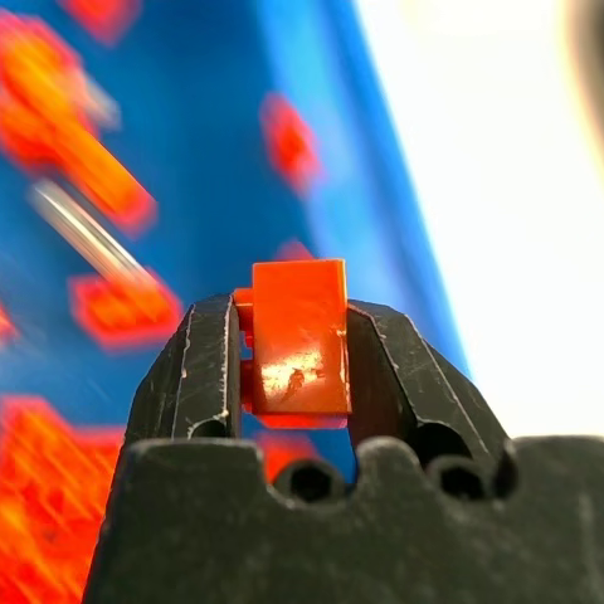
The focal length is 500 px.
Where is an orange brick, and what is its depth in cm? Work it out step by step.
Location: (297, 337)
Edges: (297, 261), (302, 414)
Size in pixels = √((302 - 297)² + (414 - 261)²) = 153 px
Actual size ≈ 3.3 cm
Depth = focal length · actual size / size in pixels = 500 · 3.3 / 153 = 10.8 cm
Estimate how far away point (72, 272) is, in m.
0.185
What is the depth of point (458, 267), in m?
0.222
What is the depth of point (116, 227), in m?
0.194
